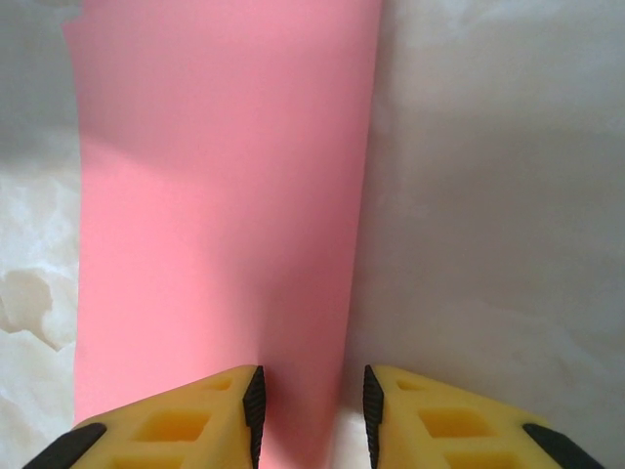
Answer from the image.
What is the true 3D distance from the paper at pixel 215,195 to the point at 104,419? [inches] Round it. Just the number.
2
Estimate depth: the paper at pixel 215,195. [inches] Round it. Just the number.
4
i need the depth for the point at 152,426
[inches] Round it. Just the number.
3
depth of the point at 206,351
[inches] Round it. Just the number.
4
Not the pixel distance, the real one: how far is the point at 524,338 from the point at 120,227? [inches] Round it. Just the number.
4
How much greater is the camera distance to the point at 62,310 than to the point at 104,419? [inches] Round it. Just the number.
3
